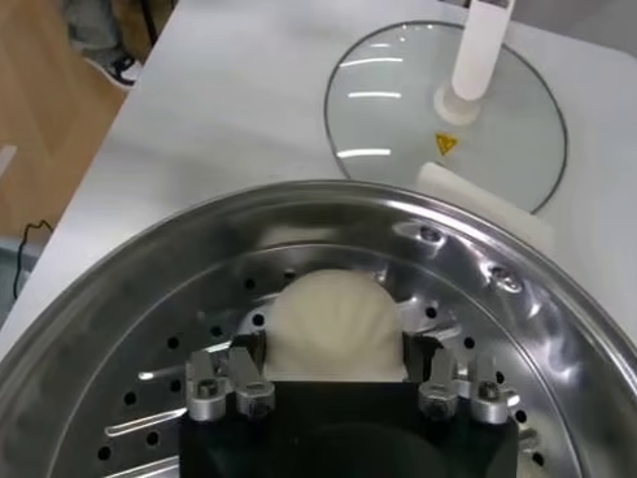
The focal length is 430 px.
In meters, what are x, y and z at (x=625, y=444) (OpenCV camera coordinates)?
(0.133, 0.089, 0.185)

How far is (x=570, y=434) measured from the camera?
217mm

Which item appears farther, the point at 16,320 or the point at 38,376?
the point at 16,320

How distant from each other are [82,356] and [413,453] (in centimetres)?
16.0

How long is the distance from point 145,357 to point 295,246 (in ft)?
0.34

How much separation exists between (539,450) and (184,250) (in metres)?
0.21

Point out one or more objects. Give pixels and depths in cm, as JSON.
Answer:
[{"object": "perforated tray", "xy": [155, 391], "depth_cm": 22.9}, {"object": "baozi", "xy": [334, 318], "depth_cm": 23.0}]

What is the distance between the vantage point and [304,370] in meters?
0.22

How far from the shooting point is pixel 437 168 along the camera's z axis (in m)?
0.24

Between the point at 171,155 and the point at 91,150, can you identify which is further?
the point at 91,150

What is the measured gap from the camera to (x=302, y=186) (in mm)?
206

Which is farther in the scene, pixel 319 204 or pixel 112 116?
pixel 112 116

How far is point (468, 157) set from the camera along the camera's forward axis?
1.599 feet

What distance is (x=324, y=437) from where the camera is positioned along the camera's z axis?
13.5 centimetres

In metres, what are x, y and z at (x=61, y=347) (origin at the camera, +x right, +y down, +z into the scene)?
(-0.110, 0.046, 0.182)

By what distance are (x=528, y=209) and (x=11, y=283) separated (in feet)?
3.45

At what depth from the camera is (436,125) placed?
49.8cm

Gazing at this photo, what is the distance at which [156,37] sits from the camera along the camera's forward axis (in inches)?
43.45
